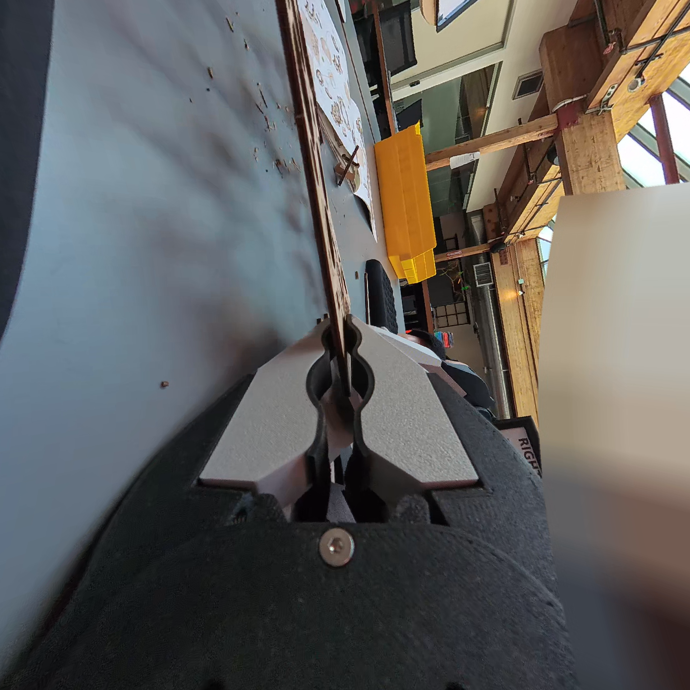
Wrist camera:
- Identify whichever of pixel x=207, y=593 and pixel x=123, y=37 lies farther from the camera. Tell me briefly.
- Pixel x=123, y=37, by depth.
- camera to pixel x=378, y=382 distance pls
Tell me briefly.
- Pixel x=378, y=382 sits about 92 millimetres away.
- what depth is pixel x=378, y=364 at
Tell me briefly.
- 100 millimetres or so.
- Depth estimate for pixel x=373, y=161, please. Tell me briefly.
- Roughly 600 millimetres from the viewpoint.
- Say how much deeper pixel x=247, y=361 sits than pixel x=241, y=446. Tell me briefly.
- Looks like 42 millimetres.
